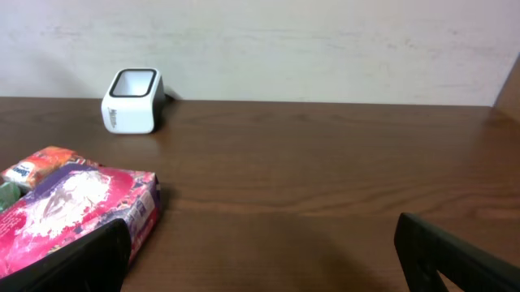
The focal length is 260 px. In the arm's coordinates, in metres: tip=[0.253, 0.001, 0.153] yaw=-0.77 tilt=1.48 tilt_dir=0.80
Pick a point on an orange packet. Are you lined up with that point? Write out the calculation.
Orange packet: pixel (26, 173)
Where the gripper would land, going straight down: below the picture
Offset right in the picture ~ -0.288 m
Offset up in the picture ~ 0.195 m
Picture right, in the arm's axes = (cos(yaw), sin(yaw)) = (cos(-0.77), sin(-0.77)) = (0.718, -0.696)
Picture up, in the arm's axes = (-sin(yaw), cos(yaw)) = (0.696, 0.718)
Move = offset right * picture right + offset up * picture up = -0.288 * (0.718, -0.696) + 0.195 * (0.696, 0.718) = (-0.071, 0.340) m
Goal = tip + move = (0.253, 0.001) + (-0.071, 0.340) = (0.182, 0.341) m
Length of the move = sqrt((-0.071)**2 + 0.340**2) = 0.347 m
Lined up (within 0.02 m)? 0.347 >= 0.02, so no
